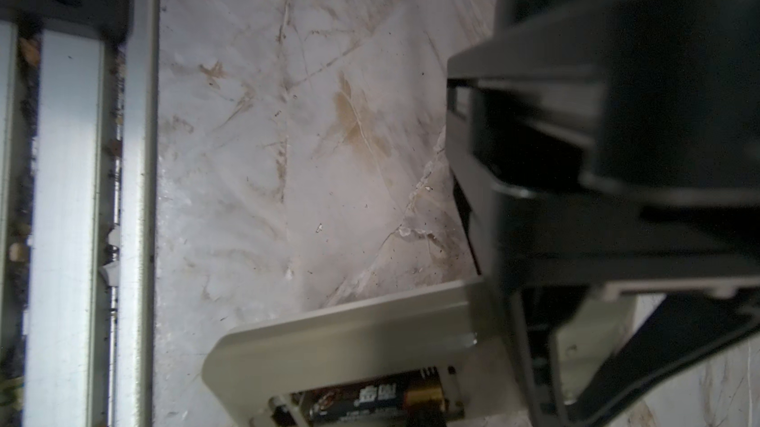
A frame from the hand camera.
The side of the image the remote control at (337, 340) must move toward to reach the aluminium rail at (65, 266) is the left.
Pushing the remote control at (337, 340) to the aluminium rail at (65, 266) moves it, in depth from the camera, farther
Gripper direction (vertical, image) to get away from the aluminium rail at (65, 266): down.
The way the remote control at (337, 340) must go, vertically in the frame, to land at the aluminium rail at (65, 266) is up.
